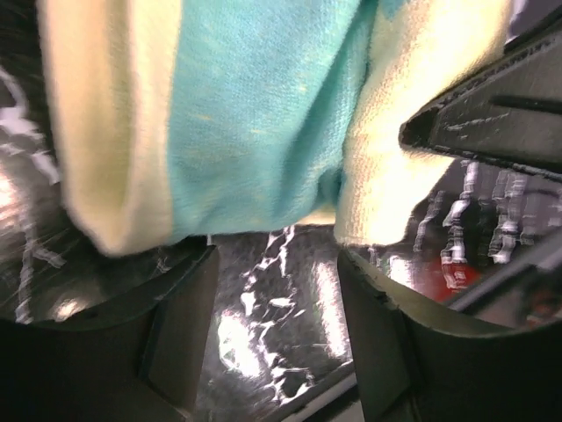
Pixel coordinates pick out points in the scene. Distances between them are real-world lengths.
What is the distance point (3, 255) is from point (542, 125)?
0.196 meters

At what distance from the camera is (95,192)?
4.61 inches

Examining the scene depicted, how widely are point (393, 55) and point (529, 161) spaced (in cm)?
6.4

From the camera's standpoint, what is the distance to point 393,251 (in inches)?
8.69

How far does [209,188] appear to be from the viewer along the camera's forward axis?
12.4 centimetres

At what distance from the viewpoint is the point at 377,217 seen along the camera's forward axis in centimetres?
13.9

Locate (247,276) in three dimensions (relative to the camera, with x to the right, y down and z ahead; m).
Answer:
(-0.018, 0.031, 0.172)

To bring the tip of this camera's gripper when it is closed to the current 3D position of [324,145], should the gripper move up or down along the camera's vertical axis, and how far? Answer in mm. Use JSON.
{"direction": "up", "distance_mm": 46}

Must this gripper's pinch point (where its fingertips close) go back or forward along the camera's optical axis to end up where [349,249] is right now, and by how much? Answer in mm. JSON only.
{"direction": "forward", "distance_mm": 51}

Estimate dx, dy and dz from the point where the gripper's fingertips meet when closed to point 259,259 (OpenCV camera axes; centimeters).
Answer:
(-0.9, 0.4, 2.3)

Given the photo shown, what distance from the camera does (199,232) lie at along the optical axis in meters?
0.135

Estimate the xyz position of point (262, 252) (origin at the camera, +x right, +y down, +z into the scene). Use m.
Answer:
(-0.010, 0.019, 0.172)

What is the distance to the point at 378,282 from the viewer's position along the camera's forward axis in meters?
0.104

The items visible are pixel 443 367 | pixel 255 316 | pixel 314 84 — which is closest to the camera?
pixel 443 367

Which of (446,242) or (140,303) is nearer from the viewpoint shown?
(140,303)

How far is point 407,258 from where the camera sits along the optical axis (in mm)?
230

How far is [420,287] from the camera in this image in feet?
0.815

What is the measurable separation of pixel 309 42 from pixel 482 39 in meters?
0.063

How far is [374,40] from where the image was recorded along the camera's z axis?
0.415 ft

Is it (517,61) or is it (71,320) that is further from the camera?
(517,61)

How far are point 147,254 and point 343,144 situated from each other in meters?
0.093

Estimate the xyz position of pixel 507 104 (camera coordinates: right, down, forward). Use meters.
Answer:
(0.081, -0.040, 0.122)

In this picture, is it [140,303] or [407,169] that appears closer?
[140,303]

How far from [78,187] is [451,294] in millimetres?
269

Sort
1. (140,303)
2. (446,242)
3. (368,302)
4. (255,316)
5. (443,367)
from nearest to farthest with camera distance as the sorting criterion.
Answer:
(443,367) < (140,303) < (368,302) < (255,316) < (446,242)

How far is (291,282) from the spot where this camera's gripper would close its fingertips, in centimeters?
4.2

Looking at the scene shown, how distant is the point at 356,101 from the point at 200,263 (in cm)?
8.5
